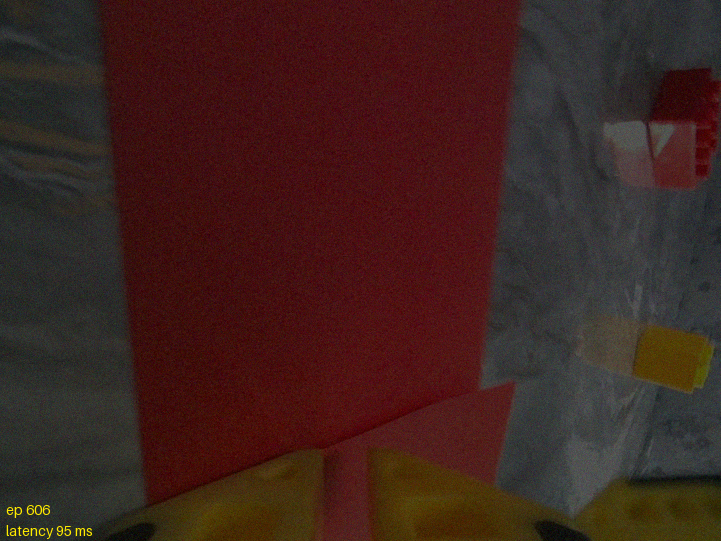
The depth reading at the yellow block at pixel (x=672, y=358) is 0.342m.
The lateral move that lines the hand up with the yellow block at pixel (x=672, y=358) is 0.239m right.
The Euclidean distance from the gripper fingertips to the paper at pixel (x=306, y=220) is 0.049m.
